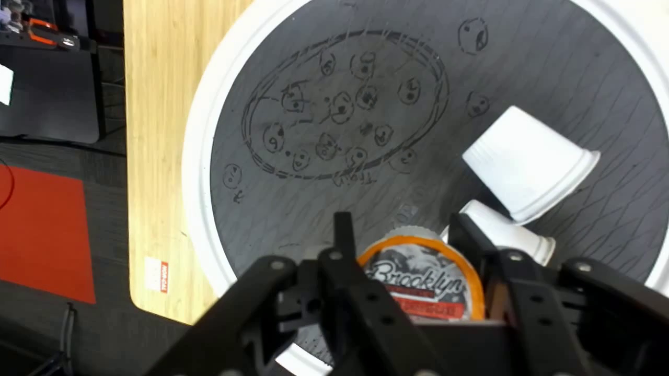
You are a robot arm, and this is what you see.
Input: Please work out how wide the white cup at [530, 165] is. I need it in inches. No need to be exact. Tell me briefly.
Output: Something like 2 inches.
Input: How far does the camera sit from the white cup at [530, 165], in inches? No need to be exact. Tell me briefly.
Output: Roughly 7 inches from the viewpoint.
